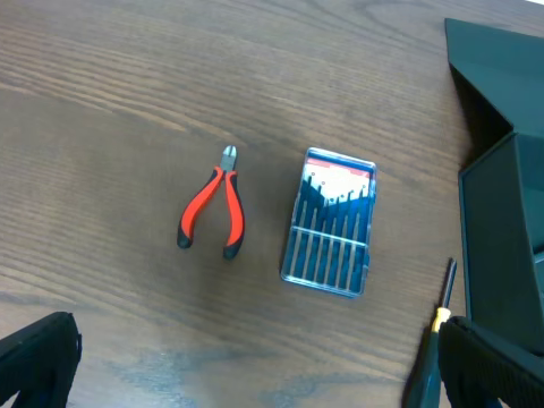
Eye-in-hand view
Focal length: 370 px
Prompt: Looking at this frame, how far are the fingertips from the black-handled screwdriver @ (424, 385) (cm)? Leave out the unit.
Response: 25.7

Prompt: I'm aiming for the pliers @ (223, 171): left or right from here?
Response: left

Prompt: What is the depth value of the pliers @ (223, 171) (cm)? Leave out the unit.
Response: 34.4

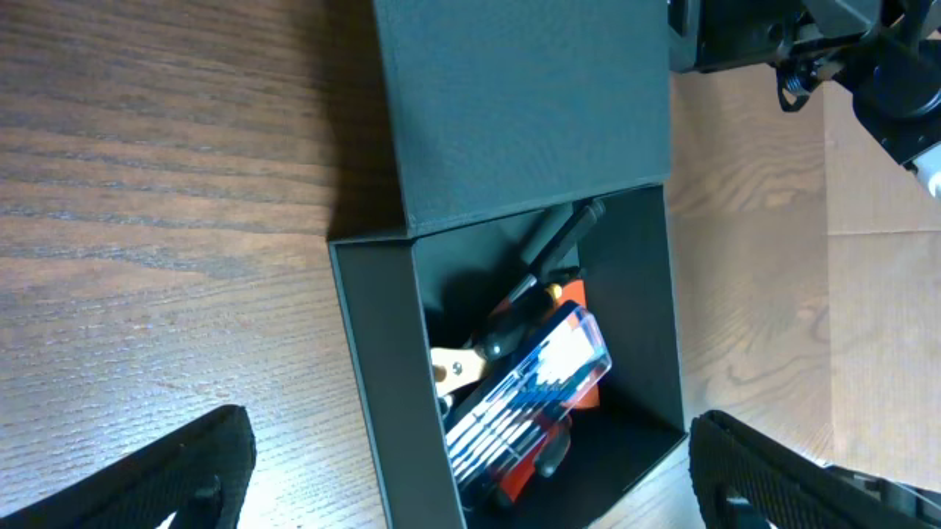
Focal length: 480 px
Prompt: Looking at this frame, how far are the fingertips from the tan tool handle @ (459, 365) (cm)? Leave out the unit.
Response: 16.5

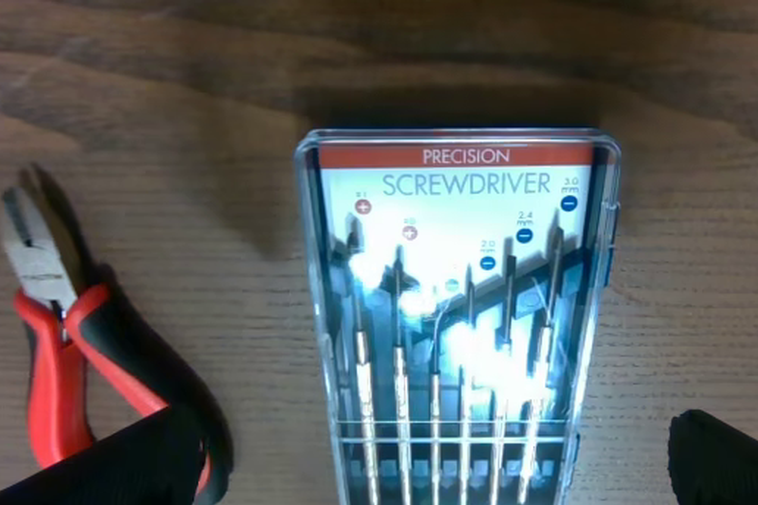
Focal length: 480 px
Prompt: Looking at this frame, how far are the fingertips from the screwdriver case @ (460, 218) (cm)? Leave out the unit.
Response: 5.2

